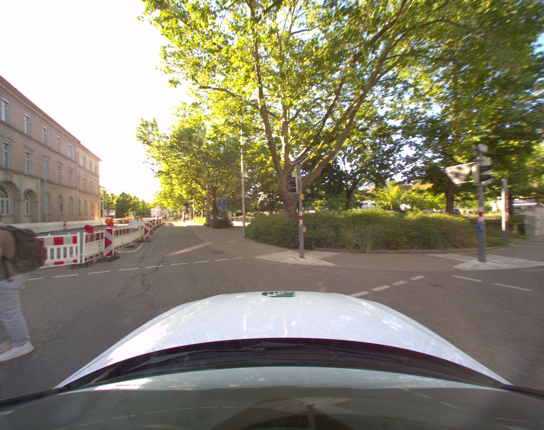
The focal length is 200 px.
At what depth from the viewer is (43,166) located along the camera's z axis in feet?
79.3

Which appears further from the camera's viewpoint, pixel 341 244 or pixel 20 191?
pixel 20 191

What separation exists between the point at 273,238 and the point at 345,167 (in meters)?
14.9

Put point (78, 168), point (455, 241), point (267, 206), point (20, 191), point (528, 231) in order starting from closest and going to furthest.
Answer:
point (455, 241) < point (528, 231) < point (20, 191) < point (78, 168) < point (267, 206)

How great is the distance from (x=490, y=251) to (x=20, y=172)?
3595 cm

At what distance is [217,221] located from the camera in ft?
78.3

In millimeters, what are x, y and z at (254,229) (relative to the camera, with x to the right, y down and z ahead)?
(-1221, 905, 11637)

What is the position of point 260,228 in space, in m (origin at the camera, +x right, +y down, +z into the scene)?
(-0.80, 0.77, 10.96)

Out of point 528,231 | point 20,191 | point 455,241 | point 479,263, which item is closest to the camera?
point 479,263

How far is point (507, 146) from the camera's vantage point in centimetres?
1252

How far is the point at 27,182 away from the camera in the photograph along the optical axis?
2114 centimetres

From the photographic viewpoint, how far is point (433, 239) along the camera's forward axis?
7.58 meters

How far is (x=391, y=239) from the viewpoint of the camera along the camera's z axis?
7656 millimetres

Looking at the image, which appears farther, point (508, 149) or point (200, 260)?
point (508, 149)

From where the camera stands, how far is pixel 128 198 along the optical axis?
2816 inches

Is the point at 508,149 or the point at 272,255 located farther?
the point at 508,149

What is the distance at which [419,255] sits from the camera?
6.97m

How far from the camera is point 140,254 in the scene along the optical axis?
854 cm

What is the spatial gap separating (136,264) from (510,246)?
46.0 ft

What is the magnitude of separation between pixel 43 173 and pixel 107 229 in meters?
27.3

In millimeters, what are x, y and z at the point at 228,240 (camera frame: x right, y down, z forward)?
(-3012, 1657, 12851)

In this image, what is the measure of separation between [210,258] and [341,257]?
4.81 m

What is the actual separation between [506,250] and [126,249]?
15.8m
